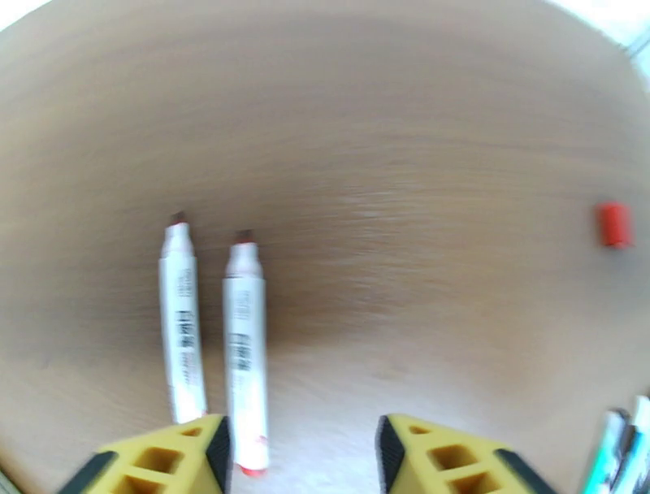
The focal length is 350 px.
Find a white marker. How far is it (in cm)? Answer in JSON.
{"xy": [244, 333], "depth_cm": 16.0}
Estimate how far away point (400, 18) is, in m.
0.216
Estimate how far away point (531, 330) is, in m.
0.184
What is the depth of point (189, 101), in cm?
19.3
